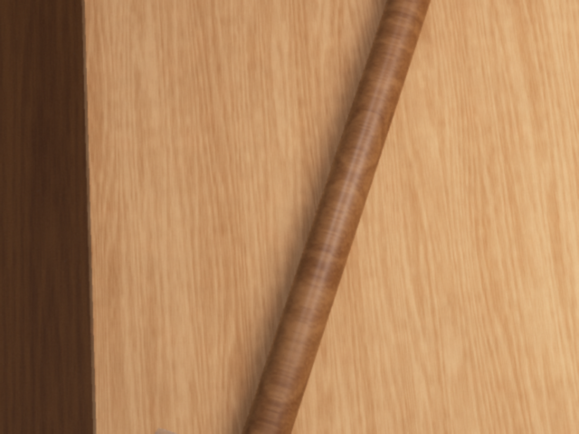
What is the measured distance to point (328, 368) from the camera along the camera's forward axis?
2.568 ft

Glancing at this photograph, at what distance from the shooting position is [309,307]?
76.9 cm

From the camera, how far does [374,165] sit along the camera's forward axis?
0.806 metres

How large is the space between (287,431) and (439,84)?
0.760 ft

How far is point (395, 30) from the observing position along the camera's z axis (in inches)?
32.61

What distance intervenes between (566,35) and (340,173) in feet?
0.563

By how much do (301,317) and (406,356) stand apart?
0.065 metres

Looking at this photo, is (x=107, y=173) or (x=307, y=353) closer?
(x=307, y=353)

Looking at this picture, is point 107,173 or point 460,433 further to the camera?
point 107,173

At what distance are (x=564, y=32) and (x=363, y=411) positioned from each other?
0.264 meters

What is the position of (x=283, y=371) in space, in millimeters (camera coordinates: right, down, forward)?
(-3, 82, 756)

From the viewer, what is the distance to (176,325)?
79.2cm

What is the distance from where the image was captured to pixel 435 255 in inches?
31.73

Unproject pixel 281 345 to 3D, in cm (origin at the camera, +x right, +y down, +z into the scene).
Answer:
(-0.4, 6.9, 76.3)

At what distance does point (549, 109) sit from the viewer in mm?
838

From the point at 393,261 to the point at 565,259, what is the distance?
9.8 centimetres

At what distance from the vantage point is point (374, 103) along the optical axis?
812mm

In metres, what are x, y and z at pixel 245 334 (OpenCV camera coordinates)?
(-0.024, 0.066, 0.790)

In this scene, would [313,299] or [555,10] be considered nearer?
[313,299]

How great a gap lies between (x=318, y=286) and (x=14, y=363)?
75.1 centimetres

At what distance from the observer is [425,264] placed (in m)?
0.804
